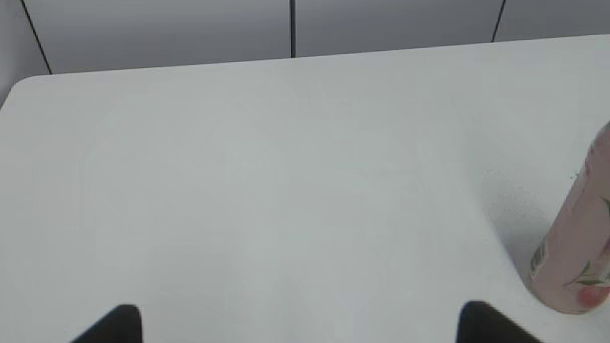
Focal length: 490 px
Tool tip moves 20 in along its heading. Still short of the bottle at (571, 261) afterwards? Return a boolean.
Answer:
false
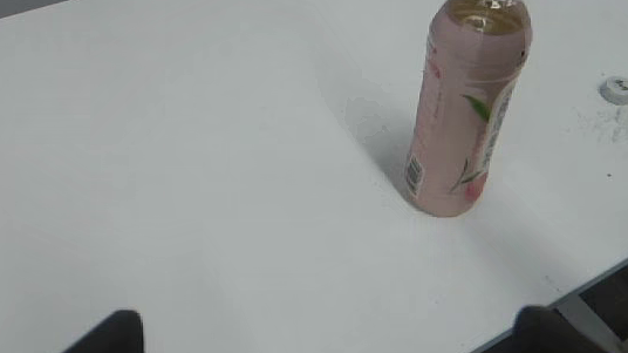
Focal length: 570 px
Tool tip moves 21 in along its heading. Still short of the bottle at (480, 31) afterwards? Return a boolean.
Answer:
false
